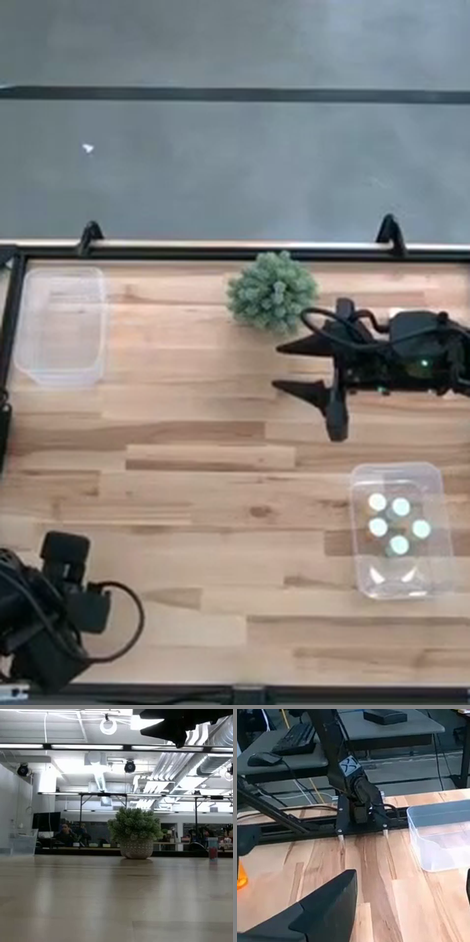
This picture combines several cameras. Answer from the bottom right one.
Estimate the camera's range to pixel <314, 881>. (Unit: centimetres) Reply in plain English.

Measured from the camera, pixel <314, 881> is 50.0 cm away.

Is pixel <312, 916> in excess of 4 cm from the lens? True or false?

true

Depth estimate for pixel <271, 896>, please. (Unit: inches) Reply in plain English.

The range from the camera to pixel <271, 896> is 19.0 in.

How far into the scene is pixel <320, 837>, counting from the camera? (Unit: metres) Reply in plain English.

Pixel <320, 837> has a depth from the camera of 0.619 m.

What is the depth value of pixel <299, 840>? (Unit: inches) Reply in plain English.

From where the picture was taken, pixel <299, 840> is about 24.5 in away.

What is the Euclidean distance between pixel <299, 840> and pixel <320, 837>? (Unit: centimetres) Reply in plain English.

A string stretched from pixel <299, 840> to pixel <320, 837> would measure 5.0 cm.

